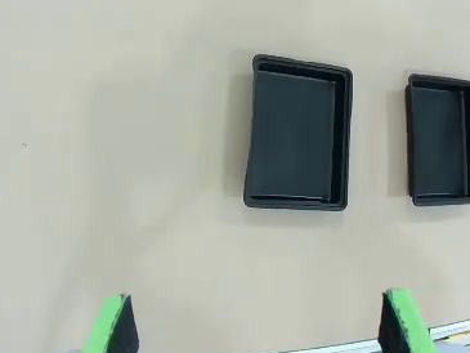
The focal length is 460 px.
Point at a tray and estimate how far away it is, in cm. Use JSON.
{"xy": [301, 101], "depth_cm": 61.4}
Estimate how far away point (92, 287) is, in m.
0.531
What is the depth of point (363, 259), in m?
0.634
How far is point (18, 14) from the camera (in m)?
0.513
